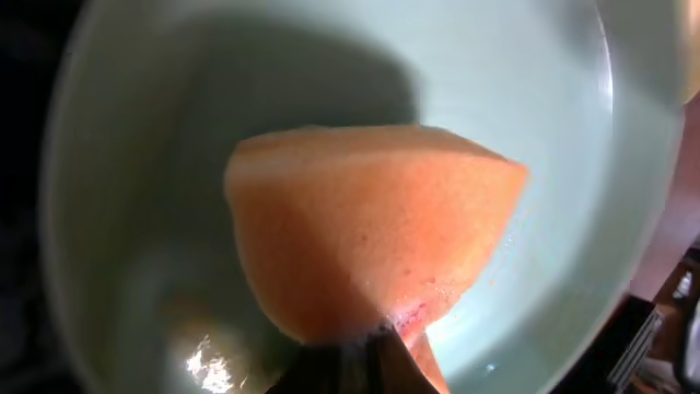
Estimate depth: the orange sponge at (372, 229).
It's about 72 mm away.
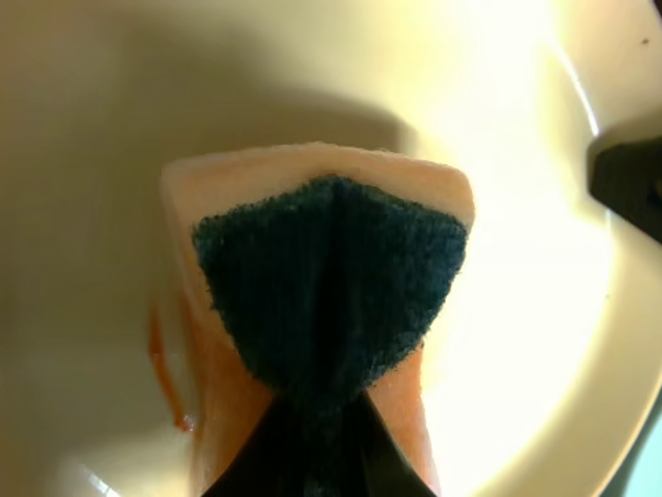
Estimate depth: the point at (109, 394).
It's about 95 mm away.
